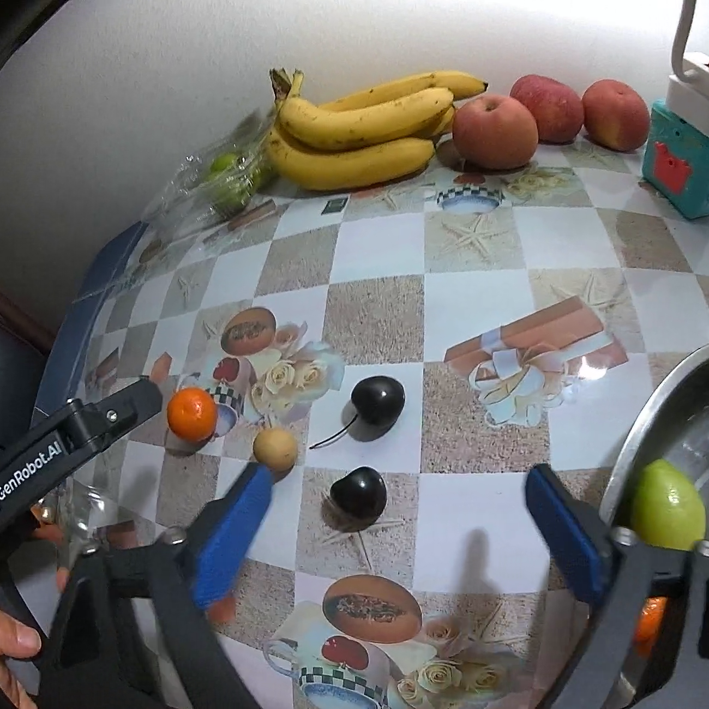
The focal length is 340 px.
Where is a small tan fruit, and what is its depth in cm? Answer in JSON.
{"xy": [275, 449], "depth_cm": 16.8}
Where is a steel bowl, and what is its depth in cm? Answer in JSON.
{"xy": [665, 393], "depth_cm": 11.6}
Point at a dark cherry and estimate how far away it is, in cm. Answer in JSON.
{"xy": [359, 494], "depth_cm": 14.8}
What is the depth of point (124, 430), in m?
0.114
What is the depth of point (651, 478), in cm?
11.1
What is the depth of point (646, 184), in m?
0.199
